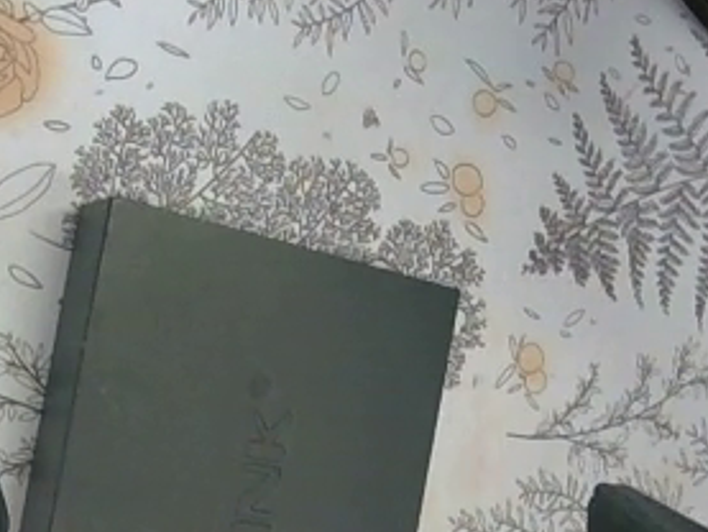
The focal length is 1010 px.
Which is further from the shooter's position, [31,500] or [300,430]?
[300,430]

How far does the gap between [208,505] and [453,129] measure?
0.136 m

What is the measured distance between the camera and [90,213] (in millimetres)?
232

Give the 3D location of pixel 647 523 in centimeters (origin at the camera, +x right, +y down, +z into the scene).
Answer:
(3.7, 3.2, 12.5)

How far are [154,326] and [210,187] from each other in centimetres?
5.0

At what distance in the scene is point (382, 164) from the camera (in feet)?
0.956

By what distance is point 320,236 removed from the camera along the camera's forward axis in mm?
280

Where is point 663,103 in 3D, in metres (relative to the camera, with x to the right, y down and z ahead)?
(0.104, -0.054, 0.351)

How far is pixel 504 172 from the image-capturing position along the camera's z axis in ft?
1.031

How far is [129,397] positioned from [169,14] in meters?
0.100

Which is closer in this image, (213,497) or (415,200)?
(213,497)

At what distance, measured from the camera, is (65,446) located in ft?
0.708

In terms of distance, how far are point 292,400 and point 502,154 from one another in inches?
4.45

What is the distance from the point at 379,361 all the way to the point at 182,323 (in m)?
0.055

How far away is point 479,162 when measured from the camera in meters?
0.310

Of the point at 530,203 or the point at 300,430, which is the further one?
the point at 530,203

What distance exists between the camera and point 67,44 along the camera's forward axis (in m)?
0.245

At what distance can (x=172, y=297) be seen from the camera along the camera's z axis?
0.756 feet

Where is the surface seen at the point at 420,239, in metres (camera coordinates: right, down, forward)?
(0.019, -0.007, 0.298)

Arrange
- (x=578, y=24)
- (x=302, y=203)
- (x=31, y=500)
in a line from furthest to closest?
(x=578, y=24) → (x=302, y=203) → (x=31, y=500)

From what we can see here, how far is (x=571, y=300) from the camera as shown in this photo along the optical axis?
32.7 centimetres

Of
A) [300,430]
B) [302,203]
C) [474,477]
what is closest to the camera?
[300,430]

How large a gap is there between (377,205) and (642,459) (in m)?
0.135
